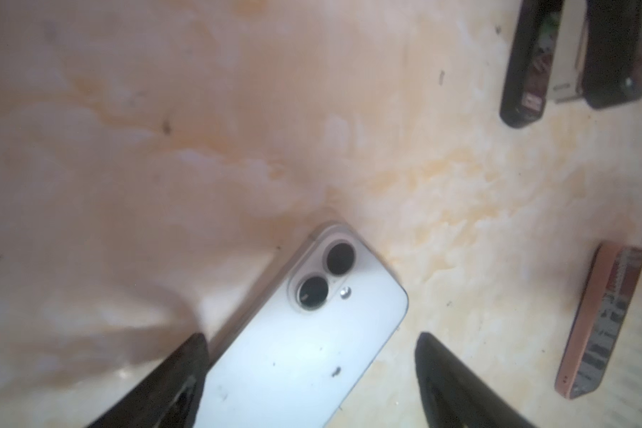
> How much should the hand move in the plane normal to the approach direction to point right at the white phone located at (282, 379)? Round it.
Left: 0.01 m / down: 0.03 m.
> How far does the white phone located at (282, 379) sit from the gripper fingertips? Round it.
About 0.03 m.
